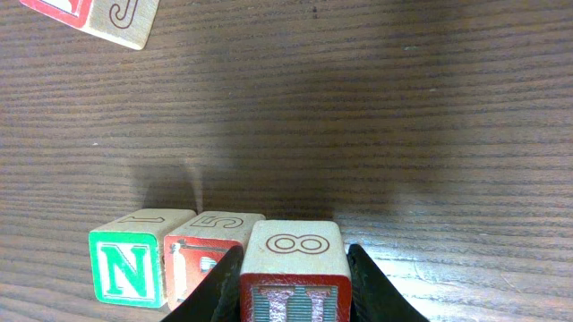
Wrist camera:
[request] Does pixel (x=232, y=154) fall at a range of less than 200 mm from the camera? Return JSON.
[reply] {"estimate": true}
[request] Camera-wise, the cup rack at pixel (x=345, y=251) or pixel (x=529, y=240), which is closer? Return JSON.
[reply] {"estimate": null}
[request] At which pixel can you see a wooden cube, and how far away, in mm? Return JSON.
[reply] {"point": [293, 255], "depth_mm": 81}
